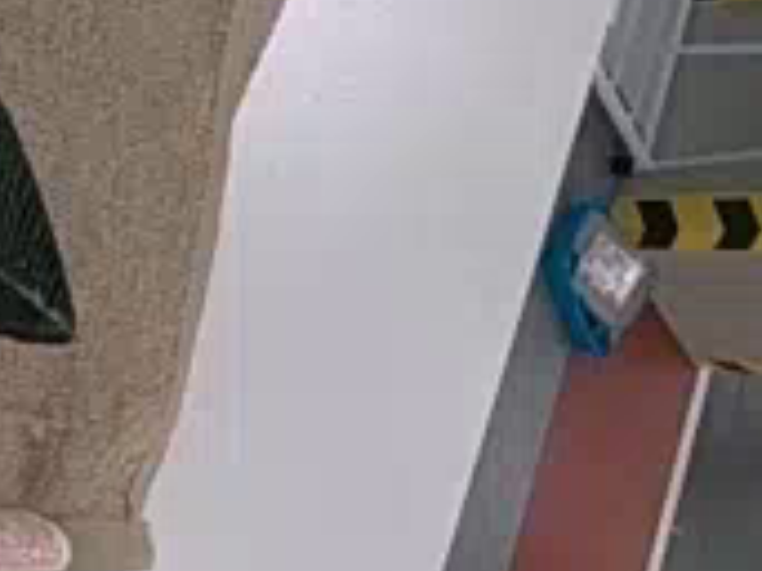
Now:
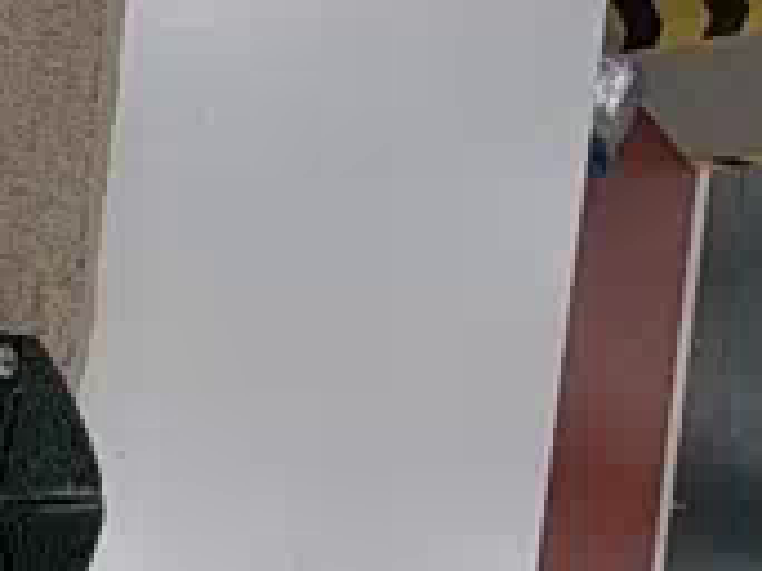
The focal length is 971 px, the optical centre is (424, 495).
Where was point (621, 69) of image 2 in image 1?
[634, 262]
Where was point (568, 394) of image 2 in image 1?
[538, 561]
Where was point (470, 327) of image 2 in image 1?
[346, 464]
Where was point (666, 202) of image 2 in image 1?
[663, 392]
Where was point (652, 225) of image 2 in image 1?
[647, 412]
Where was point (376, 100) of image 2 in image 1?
[273, 223]
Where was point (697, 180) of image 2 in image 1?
[697, 377]
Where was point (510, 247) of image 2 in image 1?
[407, 392]
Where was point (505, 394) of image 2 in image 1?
[378, 538]
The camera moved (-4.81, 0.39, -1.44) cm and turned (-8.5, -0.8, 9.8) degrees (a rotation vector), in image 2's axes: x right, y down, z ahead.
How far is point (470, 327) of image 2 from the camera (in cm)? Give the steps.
Same point in image 1: (346, 464)
Lens distortion: small
Without the rotation = (346, 464) rotated by (8.5, 0.8, -9.8) degrees = (342, 332)
Parallax in x = 342 − 470 = -128 px
Pixels from centre = 342 − 424 = -82 px
Depth = (focal length × move right − pixels from centre × move ahead) / parallax = (971 × (-4.81) − (-82) × (-1.44)) / (-128) = (-4670.51 − 118.08) / (-128) = -4788.59 / (-128) = 37.4 cm
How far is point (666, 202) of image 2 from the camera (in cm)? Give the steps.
Same point in image 1: (663, 392)
Lens distortion: small
Without the rotation = (663, 392) rotated by (8.5, 0.8, -9.8) degrees = (651, 201)
Parallax in x = 651 − 666 = -15 px
Pixels from centre = 651 − 424 = 227 px
Depth = (focal length × move right − pixels from centre × move ahead) / parallax = (971 × (-4.81) − 227 × (-1.44)) / (-15) = (-4670.51 − (-326.88)) / (-15) = -4343.63 / (-15) = 289.6 cm
